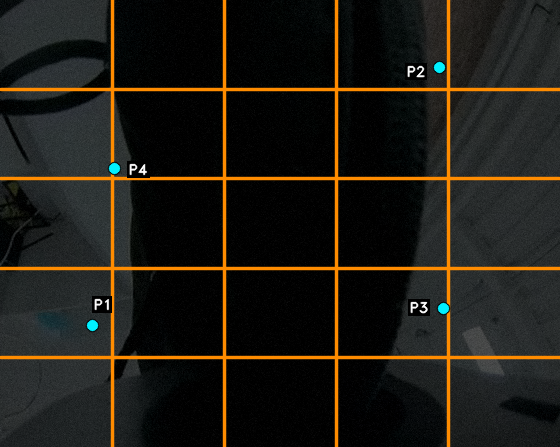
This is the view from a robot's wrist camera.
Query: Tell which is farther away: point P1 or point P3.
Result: point P3
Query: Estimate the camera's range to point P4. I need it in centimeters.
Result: 53.2cm
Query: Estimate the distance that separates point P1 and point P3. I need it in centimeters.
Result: 244.7cm
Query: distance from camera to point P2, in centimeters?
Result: 88.9cm
